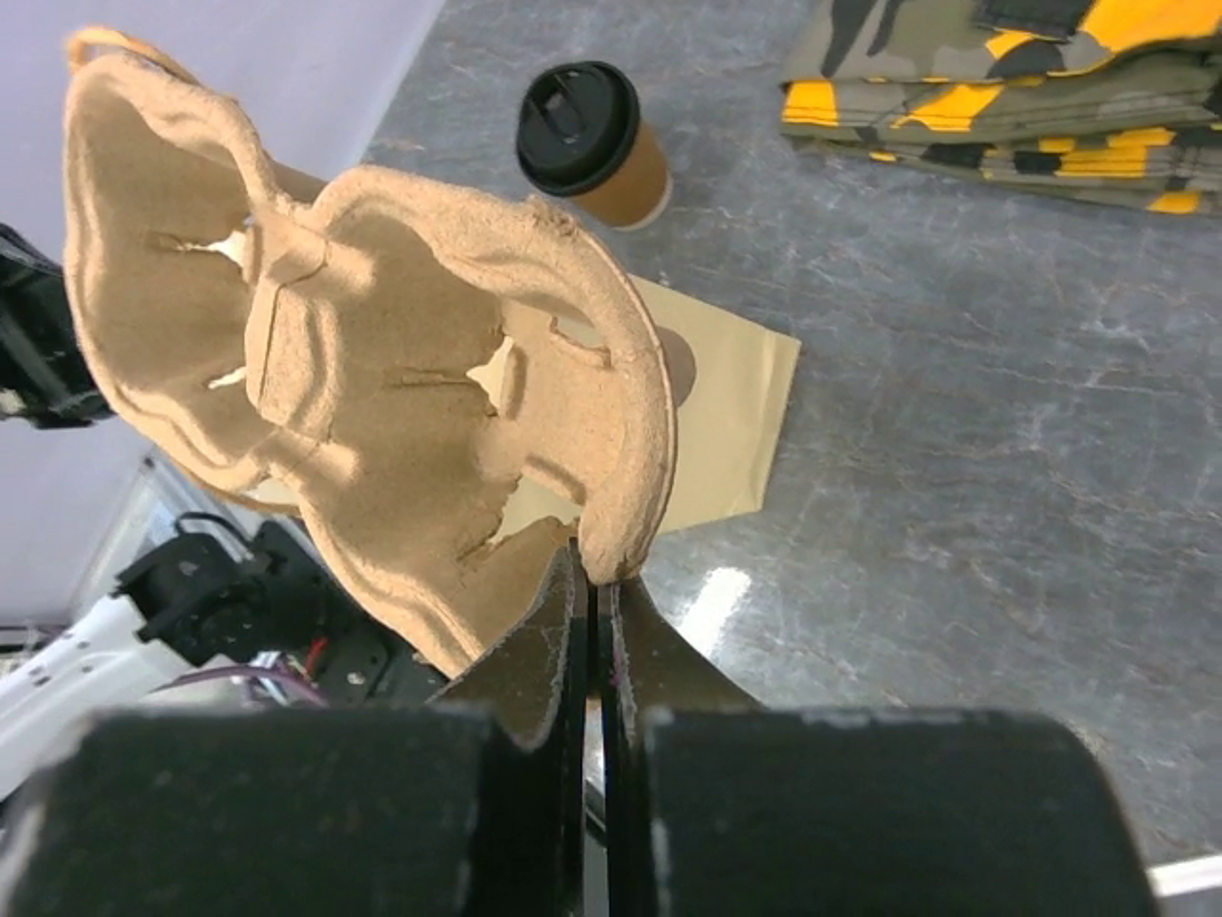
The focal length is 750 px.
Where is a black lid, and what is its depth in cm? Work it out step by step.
Position in the image: (579, 119)
Edges: (578, 63), (578, 193)
Size in the image = 193 - 63 = 130 px
Physical size ≈ 8.2 cm
Distance from the camera = focal length × physical size / size in the image = 750 × 8.2 / 130 = 47.3 cm
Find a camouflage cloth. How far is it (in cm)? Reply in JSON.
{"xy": [1104, 115], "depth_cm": 38.5}
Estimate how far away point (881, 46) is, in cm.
44.3
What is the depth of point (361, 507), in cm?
18.1
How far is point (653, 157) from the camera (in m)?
0.51
